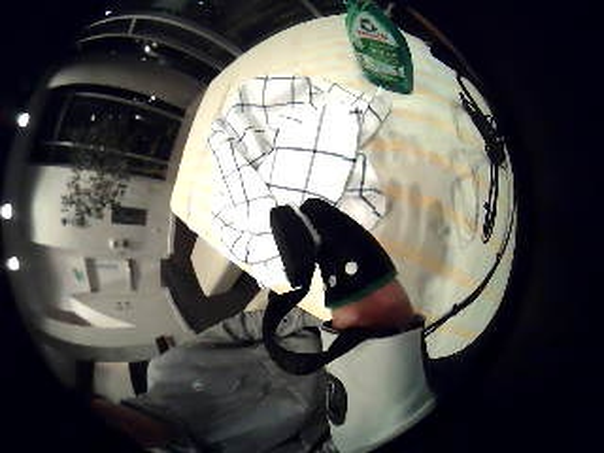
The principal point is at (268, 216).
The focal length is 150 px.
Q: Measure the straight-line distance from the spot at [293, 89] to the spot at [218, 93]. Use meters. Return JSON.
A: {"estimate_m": 0.599}
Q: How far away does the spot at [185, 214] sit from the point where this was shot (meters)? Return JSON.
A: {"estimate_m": 0.580}
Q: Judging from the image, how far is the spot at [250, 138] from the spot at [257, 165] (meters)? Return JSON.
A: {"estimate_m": 0.053}
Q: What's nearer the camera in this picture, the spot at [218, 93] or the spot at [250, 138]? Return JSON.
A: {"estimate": "spot at [250, 138]"}
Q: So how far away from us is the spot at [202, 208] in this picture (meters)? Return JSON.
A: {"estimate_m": 0.457}
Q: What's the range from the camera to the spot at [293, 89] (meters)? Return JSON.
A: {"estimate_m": 0.200}
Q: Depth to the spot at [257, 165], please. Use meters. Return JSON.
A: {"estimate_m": 0.254}
